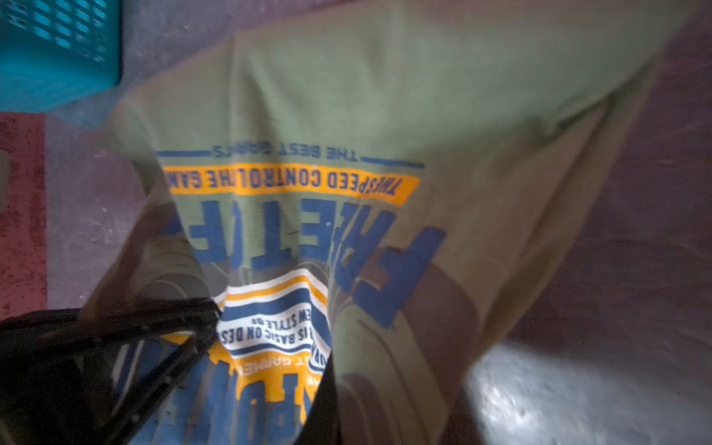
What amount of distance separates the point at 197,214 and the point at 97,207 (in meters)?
0.31

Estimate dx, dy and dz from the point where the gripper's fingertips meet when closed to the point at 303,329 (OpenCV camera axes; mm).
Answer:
(-26, 10, 49)

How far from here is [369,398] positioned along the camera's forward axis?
0.07 m

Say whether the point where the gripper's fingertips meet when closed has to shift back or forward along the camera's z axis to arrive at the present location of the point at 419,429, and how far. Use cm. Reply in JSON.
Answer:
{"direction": "back", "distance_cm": 3.5}

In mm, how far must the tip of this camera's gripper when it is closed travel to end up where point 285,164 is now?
77

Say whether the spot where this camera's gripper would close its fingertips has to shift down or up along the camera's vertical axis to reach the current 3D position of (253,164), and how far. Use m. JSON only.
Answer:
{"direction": "up", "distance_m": 0.071}

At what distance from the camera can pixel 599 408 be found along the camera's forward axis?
0.10 meters

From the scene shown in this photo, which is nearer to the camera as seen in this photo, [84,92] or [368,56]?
[368,56]

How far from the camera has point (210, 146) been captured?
104 mm

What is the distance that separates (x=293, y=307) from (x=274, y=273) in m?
0.02

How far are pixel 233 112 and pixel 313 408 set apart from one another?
0.311 feet

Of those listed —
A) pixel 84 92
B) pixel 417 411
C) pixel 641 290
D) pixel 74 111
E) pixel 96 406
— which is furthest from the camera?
pixel 74 111

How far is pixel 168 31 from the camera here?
0.752 ft

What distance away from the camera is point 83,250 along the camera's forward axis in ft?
1.12

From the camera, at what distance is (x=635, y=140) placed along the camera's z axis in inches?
3.41

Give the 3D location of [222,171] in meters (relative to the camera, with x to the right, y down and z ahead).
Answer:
(-0.056, -0.018, 0.109)

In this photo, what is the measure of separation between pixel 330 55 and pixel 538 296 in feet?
0.39

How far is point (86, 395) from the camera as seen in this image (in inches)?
4.29

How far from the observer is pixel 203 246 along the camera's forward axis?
13.2 centimetres

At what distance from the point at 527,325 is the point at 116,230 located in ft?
1.30

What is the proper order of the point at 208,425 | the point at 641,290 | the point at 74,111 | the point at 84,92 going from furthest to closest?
the point at 74,111
the point at 84,92
the point at 208,425
the point at 641,290

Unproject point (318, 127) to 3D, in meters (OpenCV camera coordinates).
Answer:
(-0.013, -0.032, 0.096)

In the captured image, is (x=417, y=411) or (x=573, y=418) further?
(x=573, y=418)

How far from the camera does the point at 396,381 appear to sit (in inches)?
2.78

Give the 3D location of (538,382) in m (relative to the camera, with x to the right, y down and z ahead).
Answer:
(0.078, 0.065, 0.104)

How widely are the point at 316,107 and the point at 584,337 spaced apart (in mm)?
132
